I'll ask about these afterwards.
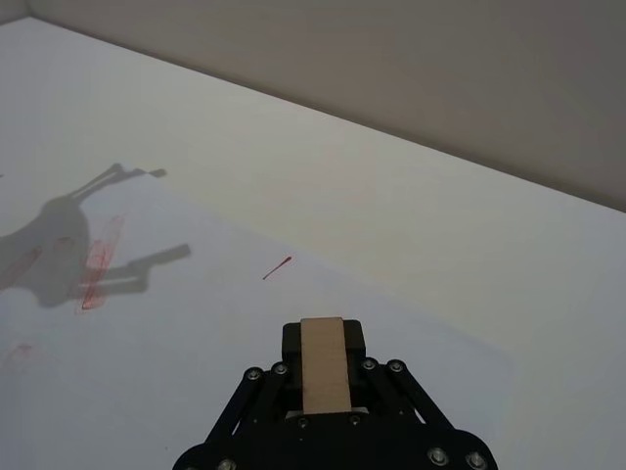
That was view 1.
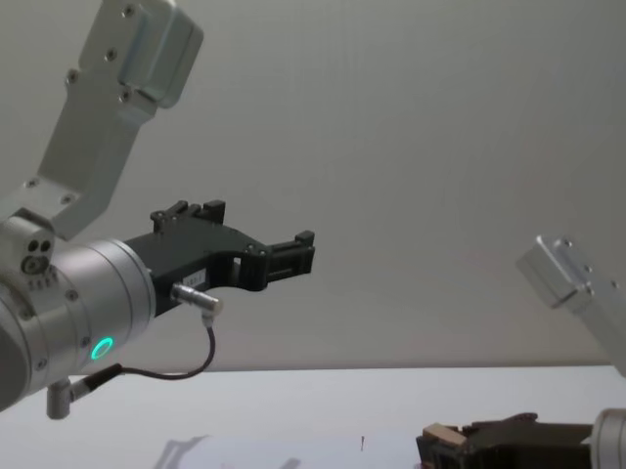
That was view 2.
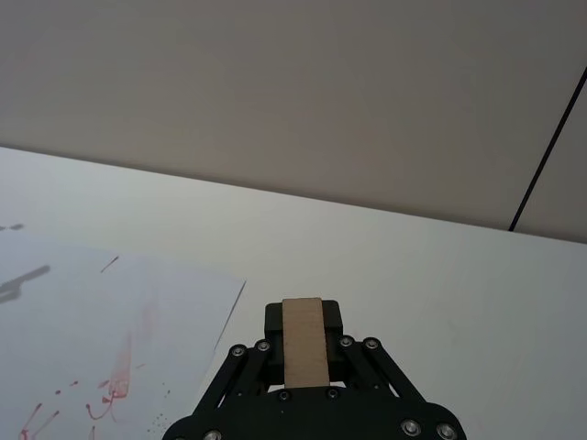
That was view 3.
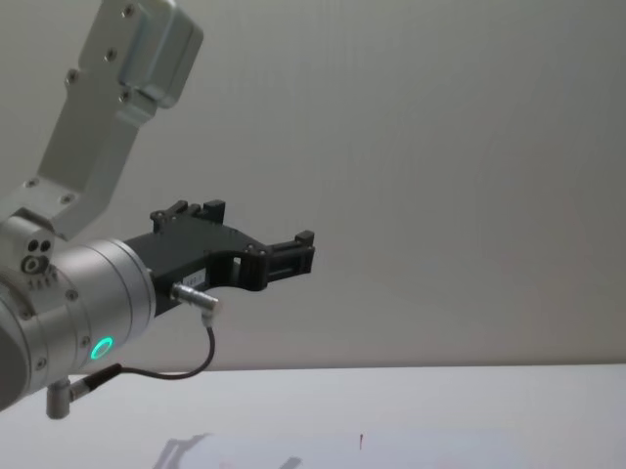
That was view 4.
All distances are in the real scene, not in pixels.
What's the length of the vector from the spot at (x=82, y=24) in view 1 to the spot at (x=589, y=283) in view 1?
0.561 m.
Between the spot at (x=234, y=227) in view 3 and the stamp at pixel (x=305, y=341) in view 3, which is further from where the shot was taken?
The spot at (x=234, y=227) in view 3.
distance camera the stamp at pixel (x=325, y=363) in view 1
0.144 m.
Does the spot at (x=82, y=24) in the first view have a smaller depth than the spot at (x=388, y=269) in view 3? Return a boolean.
False
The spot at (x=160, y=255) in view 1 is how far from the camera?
0.230 m.
